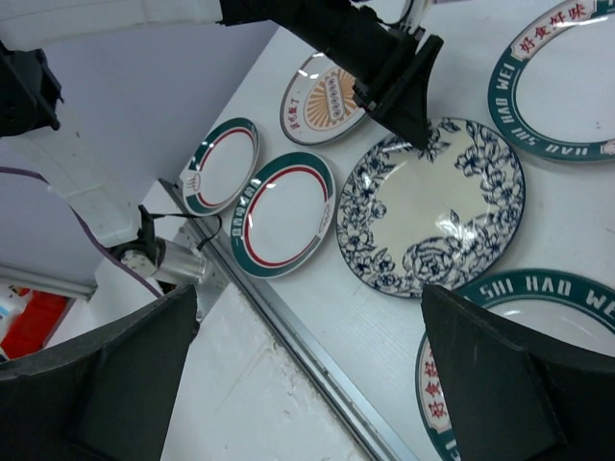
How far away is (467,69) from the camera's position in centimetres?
46.5

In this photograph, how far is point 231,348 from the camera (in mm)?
541

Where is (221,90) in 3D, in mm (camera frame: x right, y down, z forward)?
(-197, -310, 819)

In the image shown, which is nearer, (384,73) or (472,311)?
(472,311)

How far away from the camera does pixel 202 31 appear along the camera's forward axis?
737mm

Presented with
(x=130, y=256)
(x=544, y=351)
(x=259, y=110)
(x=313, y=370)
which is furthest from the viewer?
(x=259, y=110)

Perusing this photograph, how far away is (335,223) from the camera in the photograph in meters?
0.496

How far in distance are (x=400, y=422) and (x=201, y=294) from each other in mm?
373

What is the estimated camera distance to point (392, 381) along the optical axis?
39.3 cm

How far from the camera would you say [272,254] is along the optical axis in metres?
0.551

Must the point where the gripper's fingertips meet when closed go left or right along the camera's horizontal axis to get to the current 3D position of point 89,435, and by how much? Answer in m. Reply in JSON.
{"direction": "left", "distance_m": 0.044}

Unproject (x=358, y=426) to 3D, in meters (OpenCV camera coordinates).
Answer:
(0.050, 0.206, 0.398)

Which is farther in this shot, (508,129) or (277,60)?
(277,60)

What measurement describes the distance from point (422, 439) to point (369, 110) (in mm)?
335

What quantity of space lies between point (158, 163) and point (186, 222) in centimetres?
20.2

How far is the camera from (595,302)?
0.997ft

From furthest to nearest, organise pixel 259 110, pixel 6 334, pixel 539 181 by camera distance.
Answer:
pixel 6 334
pixel 259 110
pixel 539 181

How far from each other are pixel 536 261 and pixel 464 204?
0.308ft

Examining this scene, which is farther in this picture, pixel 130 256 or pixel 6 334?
pixel 6 334

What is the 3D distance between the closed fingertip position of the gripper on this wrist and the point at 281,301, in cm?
38.0

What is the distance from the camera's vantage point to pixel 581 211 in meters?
0.341

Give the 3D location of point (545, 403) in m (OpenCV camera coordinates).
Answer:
(0.044, 0.032, 0.071)

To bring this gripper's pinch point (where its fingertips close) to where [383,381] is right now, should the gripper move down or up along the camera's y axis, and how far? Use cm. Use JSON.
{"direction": "down", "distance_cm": 13.4}

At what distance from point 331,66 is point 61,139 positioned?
1.347 feet

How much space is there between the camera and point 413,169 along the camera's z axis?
460 millimetres

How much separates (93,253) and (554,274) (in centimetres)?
87.7

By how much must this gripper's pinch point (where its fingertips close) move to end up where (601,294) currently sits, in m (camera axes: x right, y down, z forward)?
(0.235, 0.026, 0.152)
